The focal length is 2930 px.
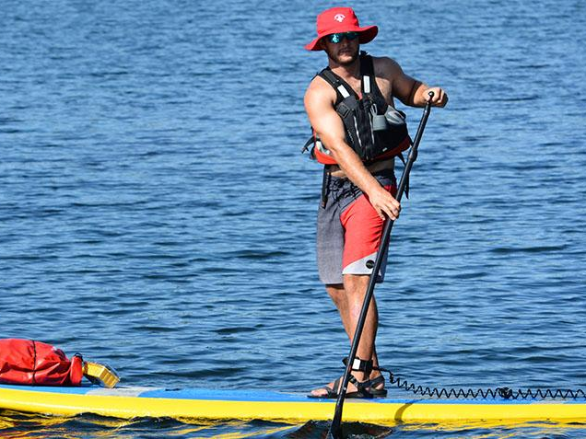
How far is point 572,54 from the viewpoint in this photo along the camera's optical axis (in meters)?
67.6

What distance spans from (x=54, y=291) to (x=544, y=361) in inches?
250

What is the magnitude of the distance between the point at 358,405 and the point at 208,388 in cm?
241

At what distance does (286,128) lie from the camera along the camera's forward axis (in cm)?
4753

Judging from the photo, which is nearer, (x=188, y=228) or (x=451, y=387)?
(x=451, y=387)

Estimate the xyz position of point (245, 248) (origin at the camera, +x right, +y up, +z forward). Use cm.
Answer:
(-48, -29, 2975)

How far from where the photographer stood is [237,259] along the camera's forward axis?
28766 mm

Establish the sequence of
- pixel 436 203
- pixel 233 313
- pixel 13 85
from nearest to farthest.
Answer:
1. pixel 233 313
2. pixel 436 203
3. pixel 13 85

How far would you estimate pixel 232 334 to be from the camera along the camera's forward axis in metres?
22.8

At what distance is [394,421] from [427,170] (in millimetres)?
22978

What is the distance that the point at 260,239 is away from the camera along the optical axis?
30547mm

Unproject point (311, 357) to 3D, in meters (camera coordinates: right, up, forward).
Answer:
(0.14, -1.00, 21.27)

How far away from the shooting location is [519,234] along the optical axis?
30718mm

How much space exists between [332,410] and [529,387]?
120 inches

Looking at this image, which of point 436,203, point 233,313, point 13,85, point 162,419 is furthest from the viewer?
point 13,85

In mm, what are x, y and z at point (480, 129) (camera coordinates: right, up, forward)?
(2982, 1436, 46656)

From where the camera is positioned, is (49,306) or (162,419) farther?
(49,306)

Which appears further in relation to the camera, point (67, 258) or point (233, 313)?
point (67, 258)

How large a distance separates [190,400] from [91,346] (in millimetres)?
4961

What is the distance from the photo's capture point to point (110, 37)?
7863 centimetres

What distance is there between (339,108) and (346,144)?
0.65ft

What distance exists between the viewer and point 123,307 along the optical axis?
81.3ft

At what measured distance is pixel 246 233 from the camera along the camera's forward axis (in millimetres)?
31297
